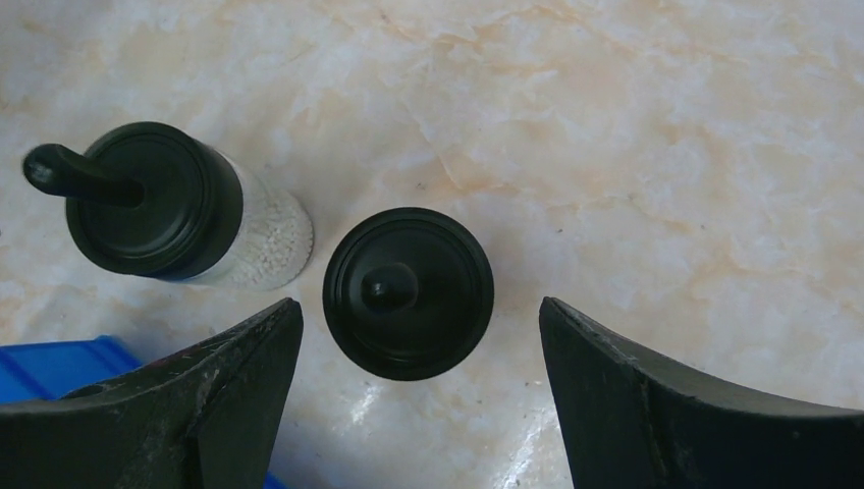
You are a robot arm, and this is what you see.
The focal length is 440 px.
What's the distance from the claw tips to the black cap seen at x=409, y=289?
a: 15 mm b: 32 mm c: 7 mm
b
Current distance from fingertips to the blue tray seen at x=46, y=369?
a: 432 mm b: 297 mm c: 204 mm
c
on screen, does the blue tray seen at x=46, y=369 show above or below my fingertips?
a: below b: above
a
